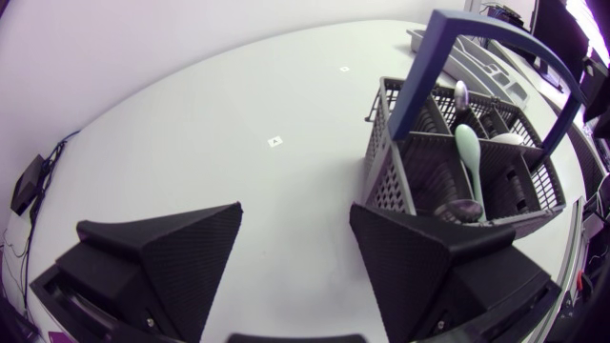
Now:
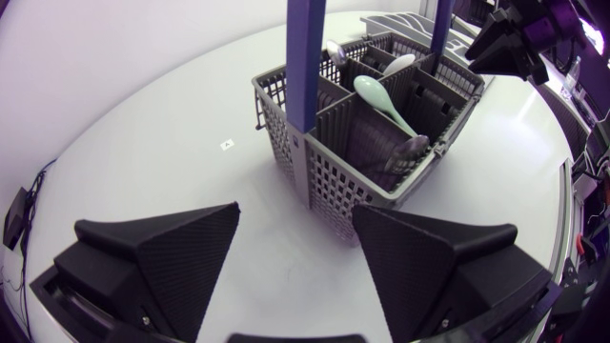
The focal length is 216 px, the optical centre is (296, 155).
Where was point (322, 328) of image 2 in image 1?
[353, 333]
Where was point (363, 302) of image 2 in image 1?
hidden
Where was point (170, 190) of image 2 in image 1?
[210, 180]
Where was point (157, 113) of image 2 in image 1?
[198, 99]
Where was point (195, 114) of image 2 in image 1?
[241, 106]
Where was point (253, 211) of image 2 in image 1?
[299, 214]
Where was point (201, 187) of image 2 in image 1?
[245, 182]
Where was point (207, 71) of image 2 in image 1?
[252, 63]
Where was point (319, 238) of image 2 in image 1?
hidden
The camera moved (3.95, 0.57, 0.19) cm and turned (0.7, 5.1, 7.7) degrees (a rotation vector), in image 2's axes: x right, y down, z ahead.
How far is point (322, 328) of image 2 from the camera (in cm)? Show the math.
In image 1: (353, 333)
Lens distortion: too large to triangulate
Estimated depth ≈ 14.9 cm
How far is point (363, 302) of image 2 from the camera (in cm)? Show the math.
In image 1: hidden, so can't triangulate
Estimated depth ≈ 16.0 cm
